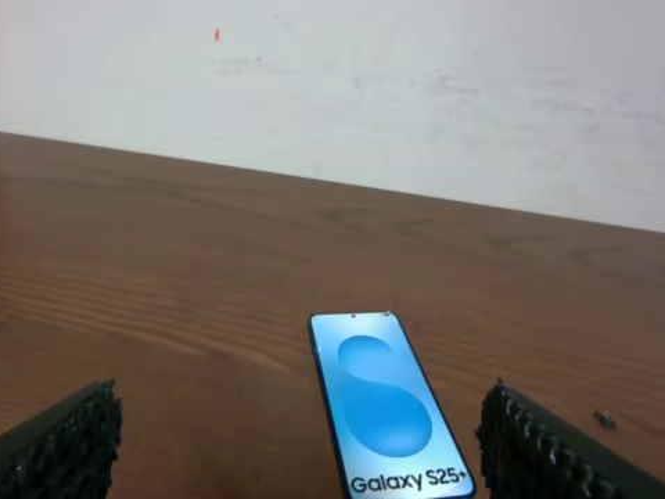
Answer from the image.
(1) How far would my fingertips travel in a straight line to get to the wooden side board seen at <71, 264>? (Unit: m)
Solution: 0.372 metres
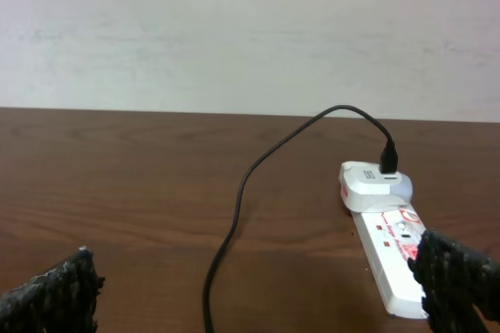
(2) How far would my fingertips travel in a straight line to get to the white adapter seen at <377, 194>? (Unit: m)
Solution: 0.264 metres
